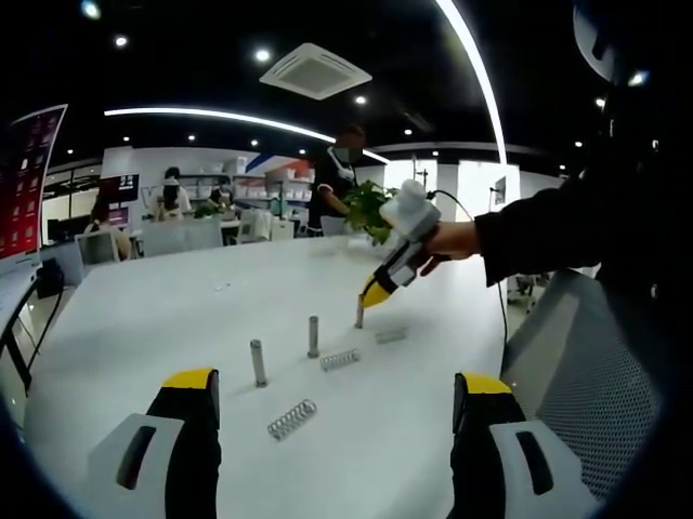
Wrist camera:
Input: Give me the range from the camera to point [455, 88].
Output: I'd say 2128mm.
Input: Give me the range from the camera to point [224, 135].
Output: I'd say 3829mm.
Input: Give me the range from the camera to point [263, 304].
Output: I'd say 446mm.
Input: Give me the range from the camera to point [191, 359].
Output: I'd say 242mm.
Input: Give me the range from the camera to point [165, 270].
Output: I'd say 610mm.
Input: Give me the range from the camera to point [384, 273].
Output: I'd say 357mm.
